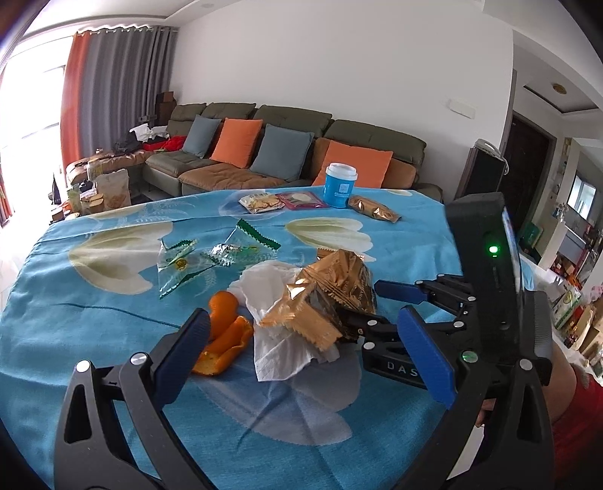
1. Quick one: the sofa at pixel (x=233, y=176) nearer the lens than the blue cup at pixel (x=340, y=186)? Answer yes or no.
no
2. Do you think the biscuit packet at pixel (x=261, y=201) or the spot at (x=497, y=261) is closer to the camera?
the spot at (x=497, y=261)
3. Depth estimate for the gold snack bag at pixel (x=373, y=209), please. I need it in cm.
approximately 41.8 cm
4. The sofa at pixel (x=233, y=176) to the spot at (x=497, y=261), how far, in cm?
approximately 160.6 cm
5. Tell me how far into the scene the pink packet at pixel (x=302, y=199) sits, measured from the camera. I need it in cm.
approximately 42.3 cm
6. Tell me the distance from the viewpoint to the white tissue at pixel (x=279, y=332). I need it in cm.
approximately 15.3 cm
